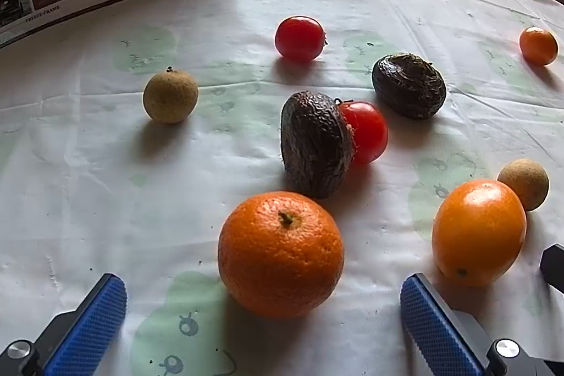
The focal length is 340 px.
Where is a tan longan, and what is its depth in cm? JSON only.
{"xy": [525, 184], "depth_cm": 12.0}
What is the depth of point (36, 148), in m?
0.15
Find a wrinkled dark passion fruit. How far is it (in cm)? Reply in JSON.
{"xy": [315, 144], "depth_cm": 11.4}
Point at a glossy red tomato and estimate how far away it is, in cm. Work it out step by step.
Position in the image: (367, 132)
Endpoints: (359, 100), (375, 160)
Span in the image = sqrt((375 - 359)^2 + (160 - 100)^2) = 62 px
True span ≈ 2.6 cm
Distance from the camera = focal length * true span / span in the image = 340 * 2.6 / 62 = 14.3 cm
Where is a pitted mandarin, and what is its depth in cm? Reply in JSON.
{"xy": [280, 254], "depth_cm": 8.9}
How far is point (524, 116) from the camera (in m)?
0.17
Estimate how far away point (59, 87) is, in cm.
18.5
